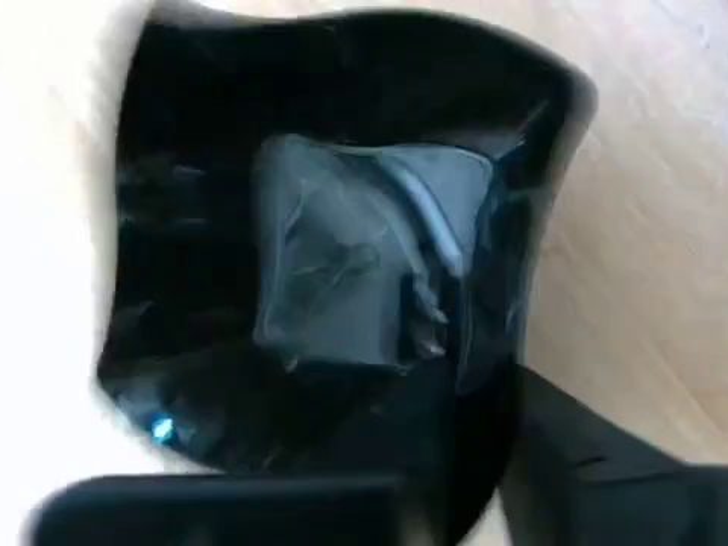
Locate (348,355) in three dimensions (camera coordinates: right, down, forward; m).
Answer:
(-0.003, 0.018, 0.106)

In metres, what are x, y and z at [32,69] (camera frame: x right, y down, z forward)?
(-0.104, -0.065, 0.165)

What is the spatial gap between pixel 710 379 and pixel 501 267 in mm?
47

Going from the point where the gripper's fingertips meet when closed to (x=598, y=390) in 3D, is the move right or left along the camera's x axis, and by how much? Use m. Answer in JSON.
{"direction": "right", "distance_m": 0.029}

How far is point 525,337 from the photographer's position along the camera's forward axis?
0.341 ft

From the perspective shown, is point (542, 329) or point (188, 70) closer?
point (542, 329)

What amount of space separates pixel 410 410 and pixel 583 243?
53 mm

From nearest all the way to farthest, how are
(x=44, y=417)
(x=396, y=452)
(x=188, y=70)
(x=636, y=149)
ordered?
(x=396, y=452)
(x=636, y=149)
(x=188, y=70)
(x=44, y=417)

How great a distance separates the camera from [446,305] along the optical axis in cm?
9.8

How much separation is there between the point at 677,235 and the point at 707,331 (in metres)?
0.020

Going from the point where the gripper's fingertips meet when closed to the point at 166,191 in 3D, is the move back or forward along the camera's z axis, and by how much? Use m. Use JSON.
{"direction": "forward", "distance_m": 0.024}

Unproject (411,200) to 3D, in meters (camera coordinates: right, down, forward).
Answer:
(0.010, -0.015, 0.101)

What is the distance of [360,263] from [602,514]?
6.8 centimetres

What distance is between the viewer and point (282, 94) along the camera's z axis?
115 mm

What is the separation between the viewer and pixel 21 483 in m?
0.186

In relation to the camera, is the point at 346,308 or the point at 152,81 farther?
the point at 152,81

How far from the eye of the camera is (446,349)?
0.314 feet

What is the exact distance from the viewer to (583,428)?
0.065 metres

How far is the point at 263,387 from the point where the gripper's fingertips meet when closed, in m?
0.044

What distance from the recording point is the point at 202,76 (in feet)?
0.406

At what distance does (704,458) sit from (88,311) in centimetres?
17.3

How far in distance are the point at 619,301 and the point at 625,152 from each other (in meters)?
0.030

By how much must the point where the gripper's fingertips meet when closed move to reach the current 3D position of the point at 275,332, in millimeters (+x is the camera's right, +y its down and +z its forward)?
(-40, -7, 6)

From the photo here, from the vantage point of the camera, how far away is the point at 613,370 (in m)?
0.098

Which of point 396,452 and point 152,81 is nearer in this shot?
point 396,452

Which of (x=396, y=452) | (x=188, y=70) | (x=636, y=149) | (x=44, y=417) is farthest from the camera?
(x=44, y=417)

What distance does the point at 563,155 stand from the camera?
96 mm
